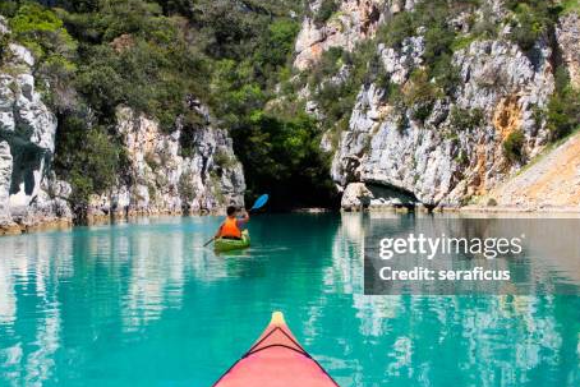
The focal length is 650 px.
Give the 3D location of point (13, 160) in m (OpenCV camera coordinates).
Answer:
(-13.80, -1.66, 32.23)

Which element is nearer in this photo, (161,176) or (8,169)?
(8,169)

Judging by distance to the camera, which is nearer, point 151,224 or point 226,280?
point 226,280

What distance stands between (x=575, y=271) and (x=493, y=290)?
12.6ft

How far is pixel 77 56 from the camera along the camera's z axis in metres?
44.3

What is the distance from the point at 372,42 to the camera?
76.8 metres

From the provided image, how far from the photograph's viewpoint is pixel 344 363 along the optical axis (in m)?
9.24

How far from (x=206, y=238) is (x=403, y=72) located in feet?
141

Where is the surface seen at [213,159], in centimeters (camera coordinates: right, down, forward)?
(-656, -298, 5562)

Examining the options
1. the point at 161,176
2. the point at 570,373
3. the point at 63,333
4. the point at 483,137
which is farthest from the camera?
the point at 483,137

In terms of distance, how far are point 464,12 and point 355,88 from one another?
17376mm

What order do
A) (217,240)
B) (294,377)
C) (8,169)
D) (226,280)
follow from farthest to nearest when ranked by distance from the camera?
(8,169), (217,240), (226,280), (294,377)

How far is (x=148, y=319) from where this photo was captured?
12.1m

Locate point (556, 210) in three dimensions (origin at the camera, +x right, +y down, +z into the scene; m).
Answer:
(18.54, 1.15, 44.87)

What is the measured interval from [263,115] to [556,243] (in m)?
45.9

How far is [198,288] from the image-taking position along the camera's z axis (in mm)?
15592

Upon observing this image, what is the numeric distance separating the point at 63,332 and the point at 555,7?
5722cm

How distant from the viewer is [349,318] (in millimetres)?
12260

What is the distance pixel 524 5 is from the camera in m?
58.0

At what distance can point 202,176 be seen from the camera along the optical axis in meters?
53.6

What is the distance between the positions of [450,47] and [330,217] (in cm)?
2081

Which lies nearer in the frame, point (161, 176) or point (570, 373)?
point (570, 373)

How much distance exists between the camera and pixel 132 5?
179 ft
